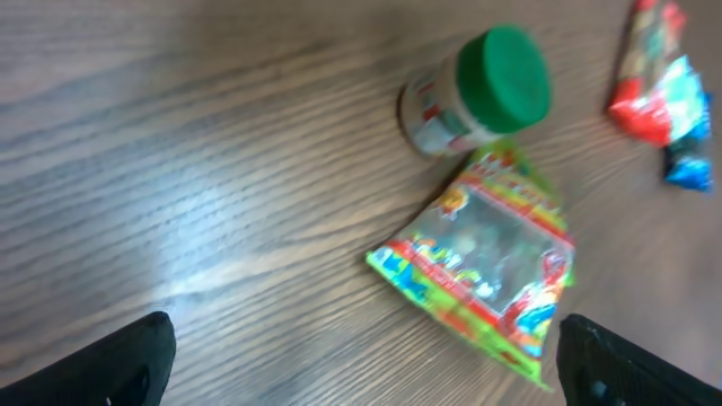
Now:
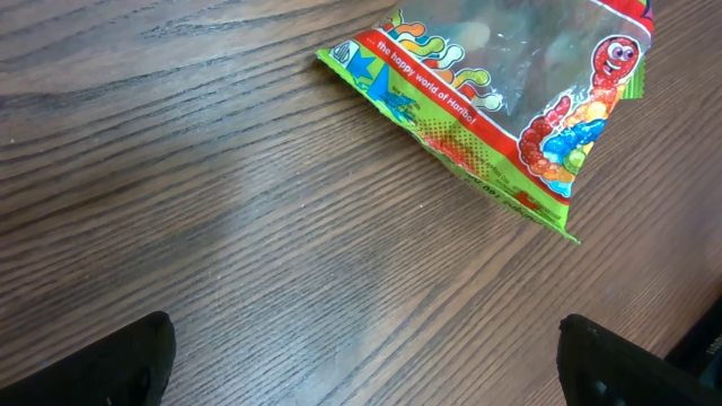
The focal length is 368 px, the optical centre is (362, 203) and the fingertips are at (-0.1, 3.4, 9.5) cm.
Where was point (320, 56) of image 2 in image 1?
[367, 259]
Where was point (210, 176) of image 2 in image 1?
[290, 345]
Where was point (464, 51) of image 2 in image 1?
[462, 258]
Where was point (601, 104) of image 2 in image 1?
[552, 294]
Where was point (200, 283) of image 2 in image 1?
out of view
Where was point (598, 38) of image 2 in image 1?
[542, 251]
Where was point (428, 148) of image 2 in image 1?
[439, 321]
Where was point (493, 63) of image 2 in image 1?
[480, 266]
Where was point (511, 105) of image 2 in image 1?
[495, 294]
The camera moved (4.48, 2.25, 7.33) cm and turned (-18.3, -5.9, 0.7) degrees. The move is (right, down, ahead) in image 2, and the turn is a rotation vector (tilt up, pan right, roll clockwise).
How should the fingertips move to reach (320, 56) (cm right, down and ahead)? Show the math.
Match in image 1: (367, 259)
Lens distortion: small
With the camera's turn undone = (367, 259) rotated by (18.3, 5.9, -0.7) degrees = (405, 140)
Shift in x = 405 - 320 = 85 px
Pixels from centre = 405 - 362 = 43 px
Depth = (focal length * move right - pixels from centre * move ahead) / shift = (368 * 4.48 - 43 * 7.33) / 85 = (1648.64 - 315.19) / 85 = 1333.45 / 85 = 15.7 cm
Right of the camera = (x - centre x) * depth / focal length = (320 - 362) * 15.7 / 368 = -1.8 cm
Down from the camera = (y - centre y) * depth / focal length = (56 - 203) * 15.7 / 368 = -6.3 cm
Offset = (right, down, depth) - fingertips = (-1.8, -6.3, 15.7) - (-0.1, 3.4, 9.5) = (-1.7, -9.7, 6.2) cm
If I closed now, would that point be between the fingertips? no
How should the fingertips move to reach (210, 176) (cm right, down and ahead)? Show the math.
Match in image 1: (290, 345)
Lens distortion: small
With the camera's turn undone = (290, 345) rotated by (18.3, 5.9, -0.7) degrees = (333, 220)
Shift in x = 333 - 210 = 123 px
Pixels from centre = 333 - 362 = -29 px
Depth = (focal length * move right - pixels from centre * move ahead) / shift = (368 * 4.48 - (-29) * 7.33) / 123 = (1648.64 - (-212.57)) / 123 = 1861.21 / 123 = 15.1 cm
Right of the camera = (x - centre x) * depth / focal length = (210 - 362) * 15.1 / 368 = -6.2 cm
Down from the camera = (y - centre y) * depth / focal length = (176 - 203) * 15.1 / 368 = -1.1 cm
Offset = (right, down, depth) - fingertips = (-6.2, -1.1, 15.1) - (-0.1, 3.4, 9.5) = (-6.1, -4.5, 5.6) cm
If I closed now, would that point be between the fingertips? no
